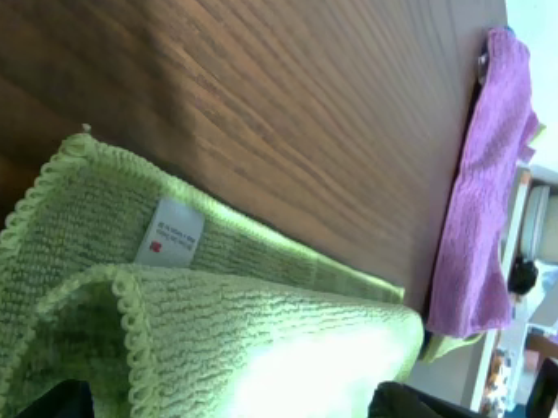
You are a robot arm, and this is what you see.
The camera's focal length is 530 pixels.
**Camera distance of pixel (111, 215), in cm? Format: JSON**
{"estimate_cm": 11.1}

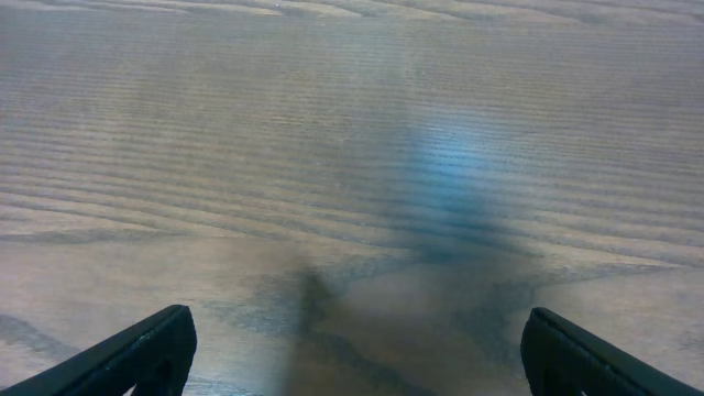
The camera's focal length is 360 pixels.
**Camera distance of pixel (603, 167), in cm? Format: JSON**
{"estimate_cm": 20.2}

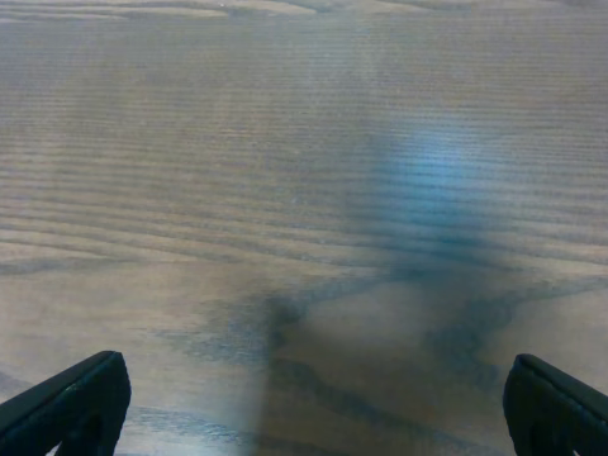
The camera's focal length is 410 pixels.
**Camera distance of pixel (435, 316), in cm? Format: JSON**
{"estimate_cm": 18.2}

